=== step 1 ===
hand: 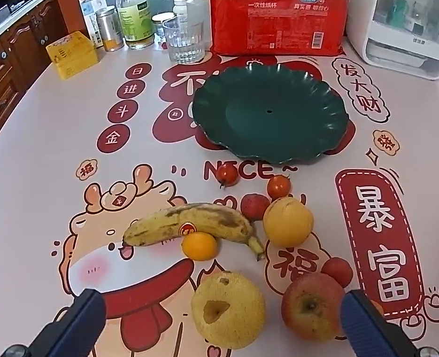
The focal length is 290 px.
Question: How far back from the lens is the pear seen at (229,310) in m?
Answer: 0.219

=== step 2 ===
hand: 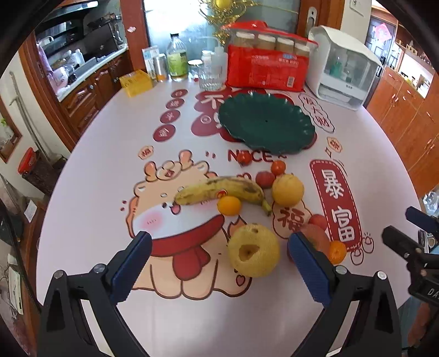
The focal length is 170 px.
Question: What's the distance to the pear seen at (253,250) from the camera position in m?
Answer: 0.190

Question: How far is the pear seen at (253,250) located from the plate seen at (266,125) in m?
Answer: 0.295

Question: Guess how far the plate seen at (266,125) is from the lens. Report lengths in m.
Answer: 0.372

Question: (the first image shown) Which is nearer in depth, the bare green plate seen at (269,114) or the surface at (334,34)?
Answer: bare green plate seen at (269,114)

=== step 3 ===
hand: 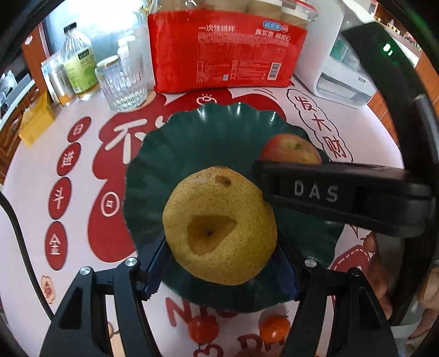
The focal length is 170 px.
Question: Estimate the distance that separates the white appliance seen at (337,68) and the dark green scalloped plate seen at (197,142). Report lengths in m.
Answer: 0.334

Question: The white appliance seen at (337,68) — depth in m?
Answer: 0.218

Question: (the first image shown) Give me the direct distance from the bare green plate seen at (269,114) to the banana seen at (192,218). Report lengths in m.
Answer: 0.221

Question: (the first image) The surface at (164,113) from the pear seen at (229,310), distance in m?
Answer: 0.338

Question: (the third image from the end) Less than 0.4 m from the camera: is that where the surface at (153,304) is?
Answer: Yes

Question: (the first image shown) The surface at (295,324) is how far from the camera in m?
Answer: 0.222

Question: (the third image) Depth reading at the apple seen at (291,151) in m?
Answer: 0.131

